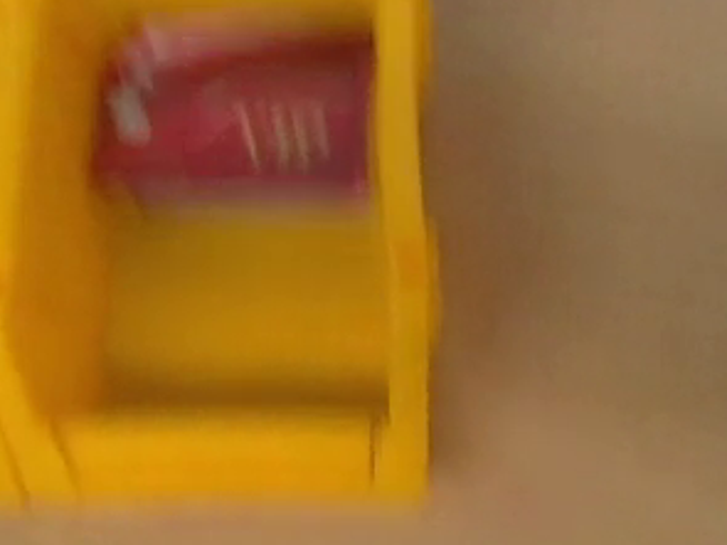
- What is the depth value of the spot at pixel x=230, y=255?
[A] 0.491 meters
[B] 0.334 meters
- B
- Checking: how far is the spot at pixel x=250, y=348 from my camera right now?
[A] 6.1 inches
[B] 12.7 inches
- B
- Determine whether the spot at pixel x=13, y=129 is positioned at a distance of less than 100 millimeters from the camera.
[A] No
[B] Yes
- A
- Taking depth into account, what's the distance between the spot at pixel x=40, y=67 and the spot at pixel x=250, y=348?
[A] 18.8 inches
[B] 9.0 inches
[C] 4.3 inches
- C
